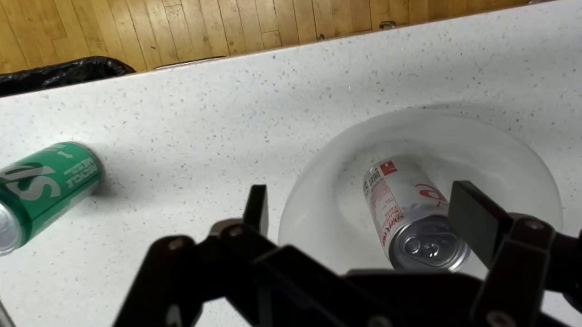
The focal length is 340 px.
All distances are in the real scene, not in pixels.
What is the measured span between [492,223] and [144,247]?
1.134ft

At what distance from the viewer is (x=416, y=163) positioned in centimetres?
31.3

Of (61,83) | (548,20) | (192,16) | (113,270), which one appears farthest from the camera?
(192,16)

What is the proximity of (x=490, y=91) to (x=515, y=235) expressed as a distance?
22.6 cm

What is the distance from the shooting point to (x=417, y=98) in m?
0.294

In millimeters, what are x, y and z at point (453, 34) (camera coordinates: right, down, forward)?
(132, -105, 272)

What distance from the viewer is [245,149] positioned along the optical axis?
0.321 meters

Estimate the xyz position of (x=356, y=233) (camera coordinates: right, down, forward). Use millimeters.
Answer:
(67, 72, 346)

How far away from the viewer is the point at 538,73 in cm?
27.9

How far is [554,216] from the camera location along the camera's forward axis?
0.238 metres

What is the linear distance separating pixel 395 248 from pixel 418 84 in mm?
142

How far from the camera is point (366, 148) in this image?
12.25 inches

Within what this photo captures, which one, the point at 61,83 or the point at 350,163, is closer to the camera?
the point at 350,163

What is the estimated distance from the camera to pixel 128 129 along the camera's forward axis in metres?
0.320

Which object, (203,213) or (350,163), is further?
(203,213)

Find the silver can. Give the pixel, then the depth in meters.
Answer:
(409, 204), 0.242 meters

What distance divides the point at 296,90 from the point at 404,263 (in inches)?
6.48

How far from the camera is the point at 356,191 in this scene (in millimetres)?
330

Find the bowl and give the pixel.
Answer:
(315, 192)
